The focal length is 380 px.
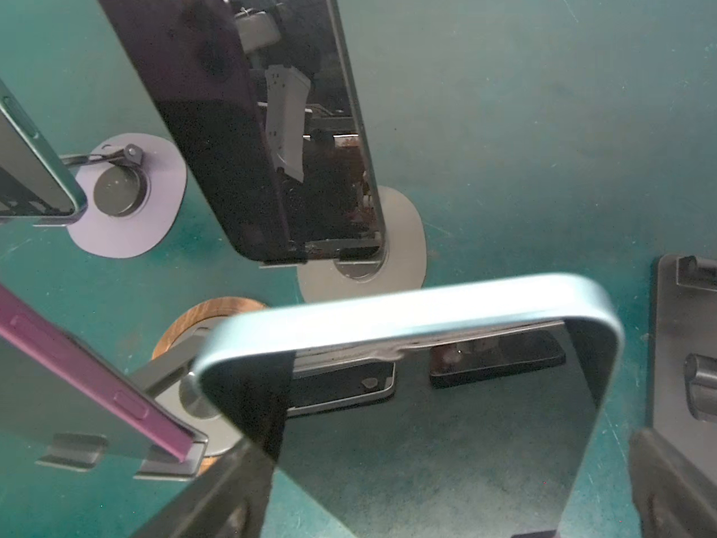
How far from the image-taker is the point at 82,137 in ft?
1.07

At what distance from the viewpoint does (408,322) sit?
5.8cm

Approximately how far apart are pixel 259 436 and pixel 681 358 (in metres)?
0.21

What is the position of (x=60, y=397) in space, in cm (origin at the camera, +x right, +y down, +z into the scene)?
(-8.9, 3.7, 14.9)

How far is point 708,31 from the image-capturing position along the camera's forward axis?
196 millimetres

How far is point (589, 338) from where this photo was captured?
0.05 m

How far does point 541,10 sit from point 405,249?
0.18 metres

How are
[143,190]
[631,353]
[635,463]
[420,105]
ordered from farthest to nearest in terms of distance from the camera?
[143,190] → [420,105] → [631,353] → [635,463]

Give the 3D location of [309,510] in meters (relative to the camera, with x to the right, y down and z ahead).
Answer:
(-0.023, 0.125, 0.237)

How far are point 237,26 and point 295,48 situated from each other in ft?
0.06

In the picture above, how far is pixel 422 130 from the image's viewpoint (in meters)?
0.25

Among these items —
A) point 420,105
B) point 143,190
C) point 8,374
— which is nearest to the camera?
point 8,374

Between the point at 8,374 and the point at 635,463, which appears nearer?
the point at 635,463

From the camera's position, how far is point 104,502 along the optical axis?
275 millimetres

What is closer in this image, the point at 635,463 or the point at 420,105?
the point at 635,463

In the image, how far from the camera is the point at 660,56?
0.671ft

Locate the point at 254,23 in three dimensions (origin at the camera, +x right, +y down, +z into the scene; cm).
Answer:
(-3.2, -7.4, 12.8)

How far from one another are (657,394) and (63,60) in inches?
18.44

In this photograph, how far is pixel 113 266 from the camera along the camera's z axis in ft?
0.99

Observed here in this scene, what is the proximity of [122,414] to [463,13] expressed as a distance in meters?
0.28

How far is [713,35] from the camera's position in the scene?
195 mm

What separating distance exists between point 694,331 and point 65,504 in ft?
1.22

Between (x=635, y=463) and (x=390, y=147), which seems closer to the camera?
(x=635, y=463)
